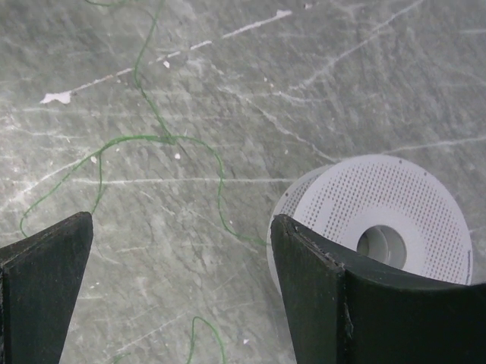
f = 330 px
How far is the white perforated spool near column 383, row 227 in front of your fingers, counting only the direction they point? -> The white perforated spool near column 383, row 227: 10.3cm.
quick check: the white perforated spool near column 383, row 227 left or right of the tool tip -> right
